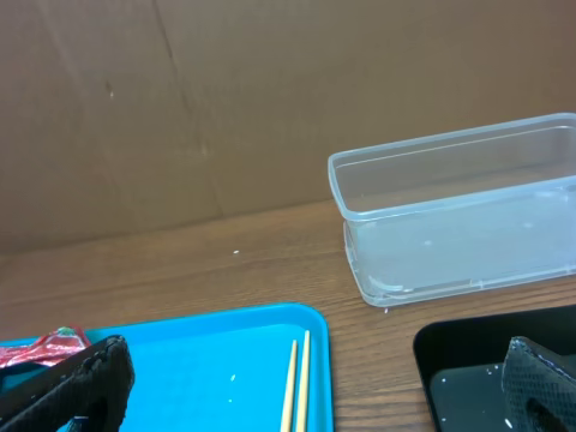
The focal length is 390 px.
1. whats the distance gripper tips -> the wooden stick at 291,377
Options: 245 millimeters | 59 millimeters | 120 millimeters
245 millimeters
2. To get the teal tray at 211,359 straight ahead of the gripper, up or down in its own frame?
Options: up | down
down
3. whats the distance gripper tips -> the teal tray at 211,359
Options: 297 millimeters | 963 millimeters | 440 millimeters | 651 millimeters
297 millimeters
